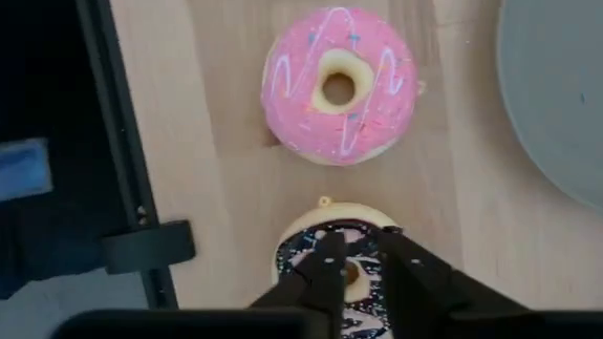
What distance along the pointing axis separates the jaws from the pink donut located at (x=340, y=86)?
100 mm.
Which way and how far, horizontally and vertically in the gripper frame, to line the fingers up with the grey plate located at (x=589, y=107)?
140 mm right, 28 mm up.
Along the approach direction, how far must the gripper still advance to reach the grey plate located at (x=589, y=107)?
101 mm.
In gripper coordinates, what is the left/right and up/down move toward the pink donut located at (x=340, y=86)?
4 mm left, 39 mm up.
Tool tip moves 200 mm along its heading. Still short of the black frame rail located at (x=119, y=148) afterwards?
No.
